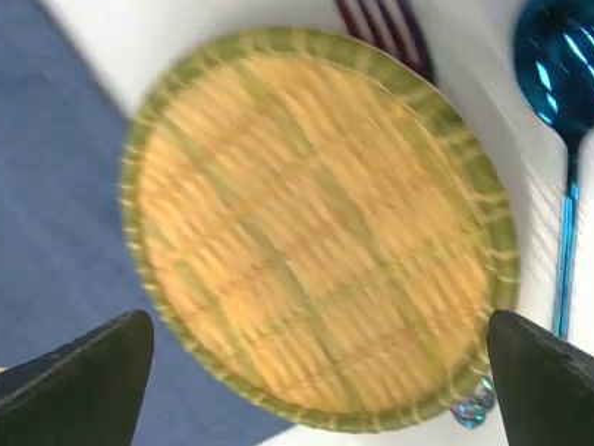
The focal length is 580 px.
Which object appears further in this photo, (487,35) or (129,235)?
(129,235)

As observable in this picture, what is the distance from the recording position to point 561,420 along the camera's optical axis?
0.100m

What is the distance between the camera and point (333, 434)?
298 millimetres

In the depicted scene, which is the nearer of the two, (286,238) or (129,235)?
(286,238)

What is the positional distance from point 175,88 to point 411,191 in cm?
10.2

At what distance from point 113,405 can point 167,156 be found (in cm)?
14.8

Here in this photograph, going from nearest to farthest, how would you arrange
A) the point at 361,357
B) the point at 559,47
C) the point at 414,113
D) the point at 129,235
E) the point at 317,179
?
the point at 559,47, the point at 414,113, the point at 317,179, the point at 361,357, the point at 129,235

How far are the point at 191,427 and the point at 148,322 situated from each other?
0.726 ft

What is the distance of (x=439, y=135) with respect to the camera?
192 millimetres

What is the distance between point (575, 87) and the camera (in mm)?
175

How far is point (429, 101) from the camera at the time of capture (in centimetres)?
18.8

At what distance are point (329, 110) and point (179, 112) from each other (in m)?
0.067

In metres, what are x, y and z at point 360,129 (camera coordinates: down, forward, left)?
(-0.034, 0.208, -0.023)

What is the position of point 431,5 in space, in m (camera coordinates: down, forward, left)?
(-0.075, 0.198, -0.047)

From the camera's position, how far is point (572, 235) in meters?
0.204

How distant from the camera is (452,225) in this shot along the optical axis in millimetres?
204

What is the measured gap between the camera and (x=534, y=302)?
221mm

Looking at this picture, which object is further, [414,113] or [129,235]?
[129,235]

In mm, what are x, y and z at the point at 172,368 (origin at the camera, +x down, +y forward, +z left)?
(84, 332, 71)

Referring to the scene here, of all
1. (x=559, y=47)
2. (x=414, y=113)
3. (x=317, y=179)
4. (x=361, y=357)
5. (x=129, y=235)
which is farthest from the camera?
(x=129, y=235)

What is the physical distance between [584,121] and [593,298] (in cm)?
7.0

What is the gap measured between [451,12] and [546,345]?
0.129 m

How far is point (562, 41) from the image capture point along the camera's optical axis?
168 millimetres
